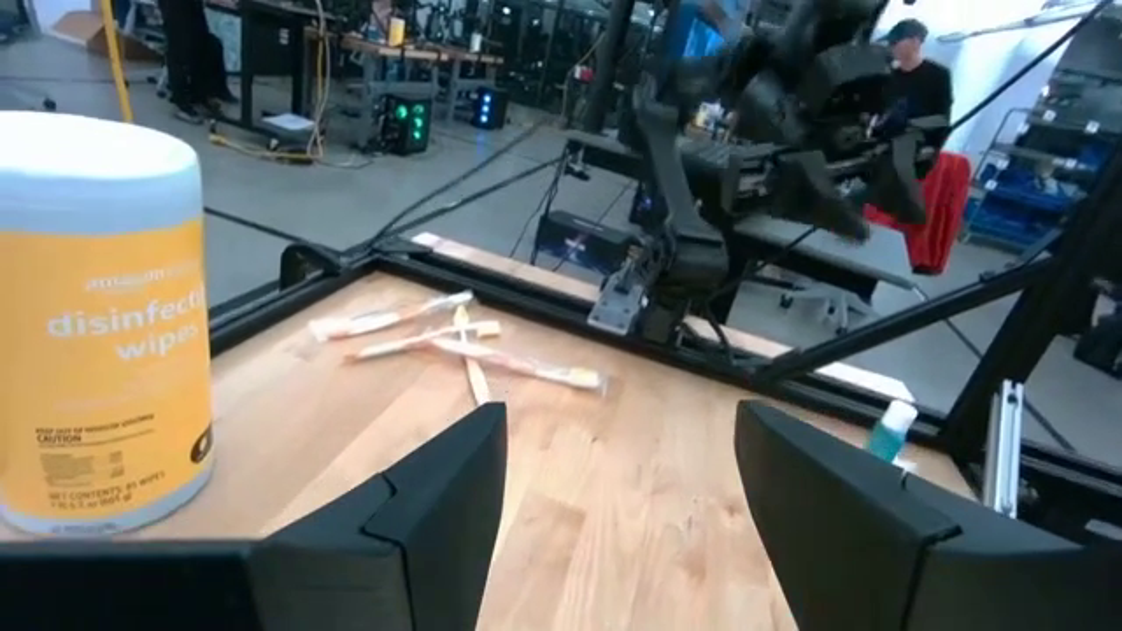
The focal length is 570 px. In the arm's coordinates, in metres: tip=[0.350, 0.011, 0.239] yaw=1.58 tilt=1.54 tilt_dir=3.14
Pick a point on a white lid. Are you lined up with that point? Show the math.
White lid: at (99, 176)
Where the gripper would land if it went straight down: below the picture
Offset right in the picture ≈ -0.216 m
Offset up in the picture ≈ 0.159 m
Picture right, in the arm's axes = (cos(yaw), sin(yaw)) = (cos(1.58), sin(1.58)) = (-0.009, 1.000)
Picture up, in the arm's axes = (-sin(yaw), cos(yaw)) = (-1.000, -0.009)
Move = offset right * picture right + offset up * picture up = -0.216 * (-0.009, 1.000) + 0.159 * (-1.000, -0.009) = (-0.157, -0.217) m
New position = tip + move = (0.350, 0.011) + (-0.157, -0.217) = (0.193, -0.206) m
Distance to move = sqrt((-0.157)^2 + (-0.217)^2) = 0.268 m
Lined up (within 0.02 m)? 0.268 >= 0.02, so no
